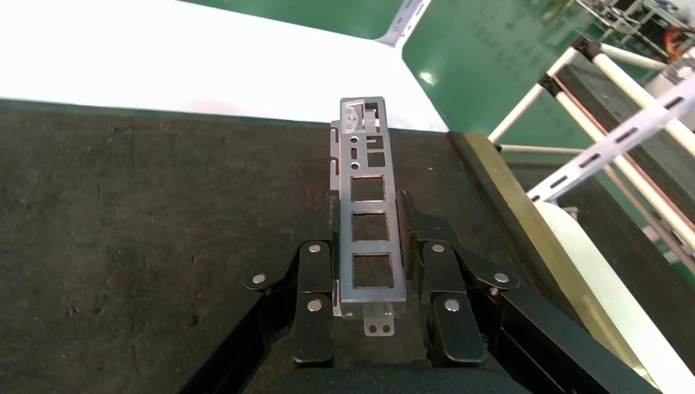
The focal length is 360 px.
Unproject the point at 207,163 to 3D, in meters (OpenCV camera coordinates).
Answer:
(-0.098, -0.026, 0.249)

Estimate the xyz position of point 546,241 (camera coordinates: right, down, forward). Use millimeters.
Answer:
(199, 41, 356)

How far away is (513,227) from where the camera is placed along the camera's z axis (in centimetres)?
34.5

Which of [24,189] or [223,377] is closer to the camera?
[223,377]

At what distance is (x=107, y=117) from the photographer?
236 mm

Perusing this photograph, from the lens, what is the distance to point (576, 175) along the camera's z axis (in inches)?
20.44

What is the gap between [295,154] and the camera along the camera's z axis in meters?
0.288

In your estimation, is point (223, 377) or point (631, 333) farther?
point (631, 333)

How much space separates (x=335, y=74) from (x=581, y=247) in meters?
0.374

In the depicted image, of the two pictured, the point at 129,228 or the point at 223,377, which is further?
the point at 129,228

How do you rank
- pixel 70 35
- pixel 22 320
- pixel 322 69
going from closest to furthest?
pixel 22 320 < pixel 70 35 < pixel 322 69

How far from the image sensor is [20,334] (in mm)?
163

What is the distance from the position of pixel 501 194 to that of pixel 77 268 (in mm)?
355

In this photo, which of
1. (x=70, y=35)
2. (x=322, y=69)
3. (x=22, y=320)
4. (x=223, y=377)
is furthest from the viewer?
(x=322, y=69)

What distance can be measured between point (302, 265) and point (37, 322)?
0.485 feet

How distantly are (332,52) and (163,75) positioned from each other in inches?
9.43

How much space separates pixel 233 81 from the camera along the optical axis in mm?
412

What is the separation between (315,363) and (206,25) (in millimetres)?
462

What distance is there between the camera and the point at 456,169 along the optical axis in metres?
0.368

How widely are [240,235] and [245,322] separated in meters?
0.145

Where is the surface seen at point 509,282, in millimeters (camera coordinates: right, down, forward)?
(48, 24, 105)

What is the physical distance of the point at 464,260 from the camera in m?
0.116

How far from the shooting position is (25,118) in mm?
213
